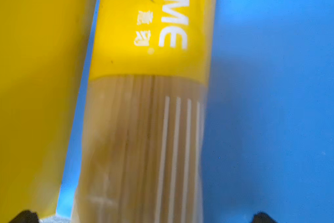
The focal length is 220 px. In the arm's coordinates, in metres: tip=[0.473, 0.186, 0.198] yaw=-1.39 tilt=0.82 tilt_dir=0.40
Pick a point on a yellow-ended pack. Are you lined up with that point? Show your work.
Yellow-ended pack: pixel (150, 103)
Spot straight below the gripper: (145, 218)
Error right in the picture ≈ 0.002 m
Error up in the picture ≈ 0.051 m
Picture right, in the arm's axes = (cos(yaw), sin(yaw)) = (cos(-1.39), sin(-1.39)) = (0.180, -0.984)
Picture up, in the arm's axes = (-sin(yaw), cos(yaw)) = (0.984, 0.180)
Move = error right · picture right + error up · picture up = 0.002 · (0.180, -0.984) + 0.051 · (0.984, 0.180) = (0.051, 0.007) m
New position = tip + move = (0.473, 0.186) + (0.051, 0.007) = (0.524, 0.193) m
Length of the move = √(0.051² + 0.007²) = 0.051 m
Lined up (within 0.02 m)? 0.051 ≥ 0.02, so no
